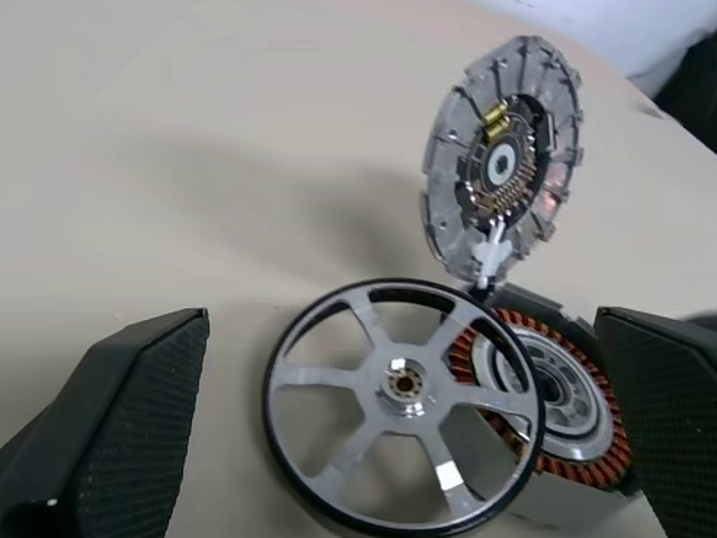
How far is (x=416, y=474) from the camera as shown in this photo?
184mm

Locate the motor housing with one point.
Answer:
(565,402)

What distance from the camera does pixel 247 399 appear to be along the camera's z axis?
0.575 feet

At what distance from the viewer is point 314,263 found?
24.3 centimetres

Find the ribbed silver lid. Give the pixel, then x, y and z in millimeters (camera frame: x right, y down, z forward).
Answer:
(503, 165), at (56, -40, 224)

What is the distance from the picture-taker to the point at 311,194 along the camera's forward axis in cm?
27.9

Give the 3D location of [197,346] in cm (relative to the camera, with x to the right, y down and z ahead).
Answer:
(-2.8, 1.3, 9.8)

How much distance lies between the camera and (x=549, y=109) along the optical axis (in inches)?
8.89

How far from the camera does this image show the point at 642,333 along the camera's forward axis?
8.9 cm

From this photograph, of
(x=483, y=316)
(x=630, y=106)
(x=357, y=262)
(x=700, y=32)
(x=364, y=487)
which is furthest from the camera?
(x=700, y=32)

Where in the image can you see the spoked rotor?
(394, 432)

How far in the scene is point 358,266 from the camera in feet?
0.834

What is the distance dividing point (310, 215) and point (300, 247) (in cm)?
2.5

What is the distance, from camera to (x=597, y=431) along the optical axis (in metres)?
0.201

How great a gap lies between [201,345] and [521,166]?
16.9 centimetres

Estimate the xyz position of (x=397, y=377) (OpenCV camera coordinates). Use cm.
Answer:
(1.2, 3.5, 18.3)

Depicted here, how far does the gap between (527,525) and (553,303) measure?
3.64 inches

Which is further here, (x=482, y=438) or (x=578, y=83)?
(x=578, y=83)

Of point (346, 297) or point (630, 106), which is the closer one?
point (346, 297)
